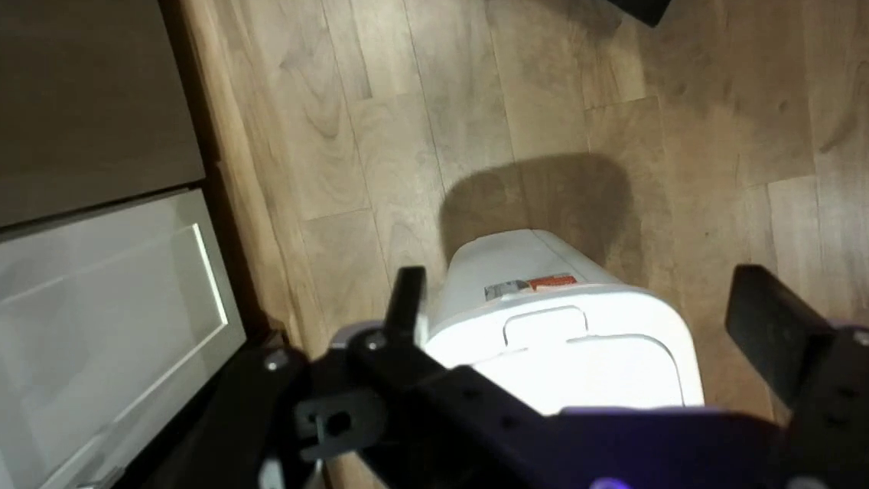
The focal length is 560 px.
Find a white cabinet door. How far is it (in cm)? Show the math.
Location: (114, 324)
Edge pixels: (114, 210), (114, 479)
Size in pixels = 479 − 210 = 269 px
Physical size ≈ 34.0 cm
Depth = focal length × physical size / size in pixels = 560 × 34.0 / 269 = 70.8 cm
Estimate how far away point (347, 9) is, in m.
1.088
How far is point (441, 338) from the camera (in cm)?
58.8
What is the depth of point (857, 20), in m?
1.115
